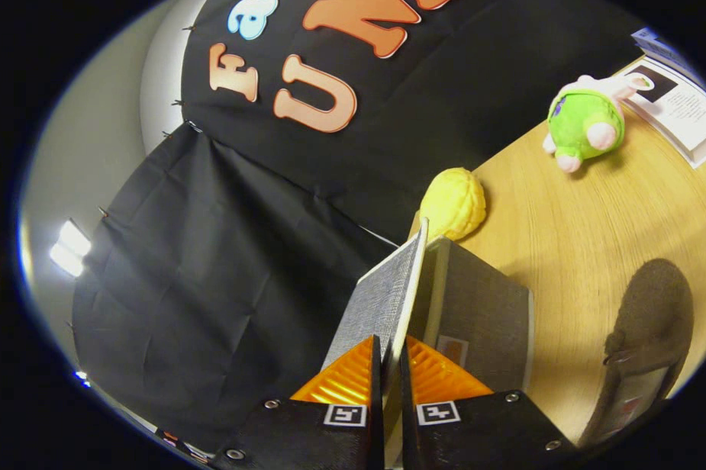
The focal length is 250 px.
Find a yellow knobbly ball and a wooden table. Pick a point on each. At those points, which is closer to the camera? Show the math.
Yellow knobbly ball: pixel (455, 204), depth ≈ 45.8 cm
Wooden table: pixel (578, 223), depth ≈ 27.4 cm
Compare the depths: 27.4 < 45.8
Closer to the camera: wooden table
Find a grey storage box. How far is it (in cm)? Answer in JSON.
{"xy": [479, 314], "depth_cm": 20.9}
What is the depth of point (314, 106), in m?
0.70
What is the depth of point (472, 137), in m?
0.64
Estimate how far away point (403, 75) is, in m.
0.54
